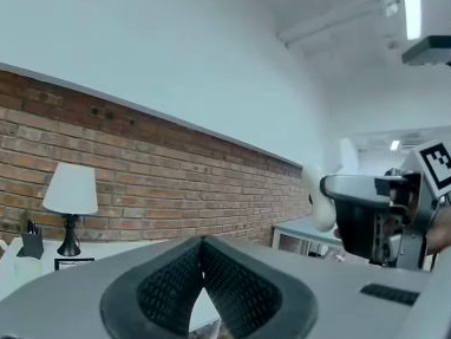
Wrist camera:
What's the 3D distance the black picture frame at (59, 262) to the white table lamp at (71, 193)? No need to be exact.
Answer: I get 247 millimetres.
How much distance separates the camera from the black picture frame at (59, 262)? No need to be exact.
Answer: 448 millimetres.
